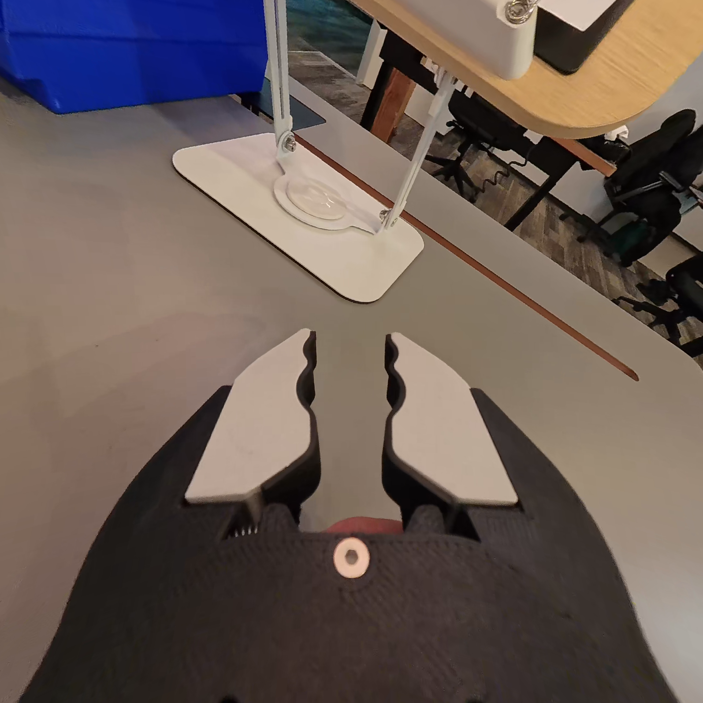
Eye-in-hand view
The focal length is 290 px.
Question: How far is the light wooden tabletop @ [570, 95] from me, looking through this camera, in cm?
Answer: Roughly 14.9 centimeters from the viewpoint.

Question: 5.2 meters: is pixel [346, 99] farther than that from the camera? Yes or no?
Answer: No

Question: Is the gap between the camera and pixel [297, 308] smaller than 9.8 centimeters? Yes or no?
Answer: No

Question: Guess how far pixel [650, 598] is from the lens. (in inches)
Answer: 8.0 inches.

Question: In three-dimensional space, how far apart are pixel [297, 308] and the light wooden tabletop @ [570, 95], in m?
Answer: About 0.195 meters apart.

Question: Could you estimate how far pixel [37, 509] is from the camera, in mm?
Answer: Close to 119 millimeters.

